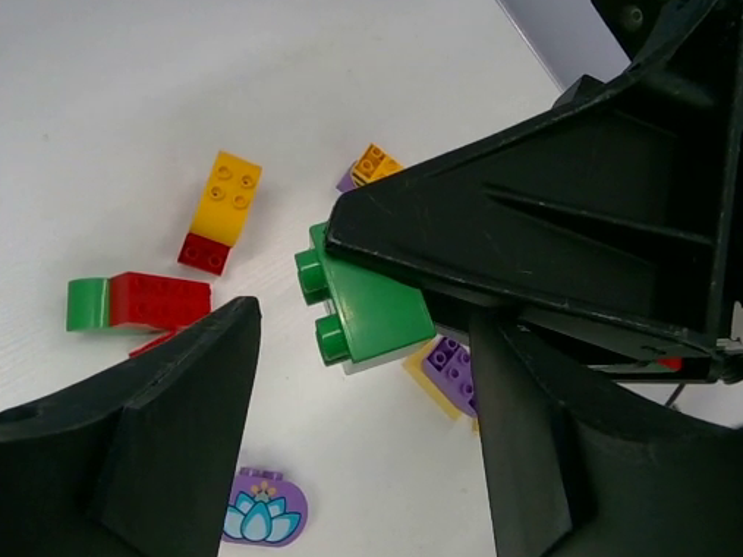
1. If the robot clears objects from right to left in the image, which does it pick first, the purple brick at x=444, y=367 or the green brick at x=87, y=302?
the purple brick
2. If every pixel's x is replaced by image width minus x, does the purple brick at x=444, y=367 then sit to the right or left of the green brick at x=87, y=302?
left
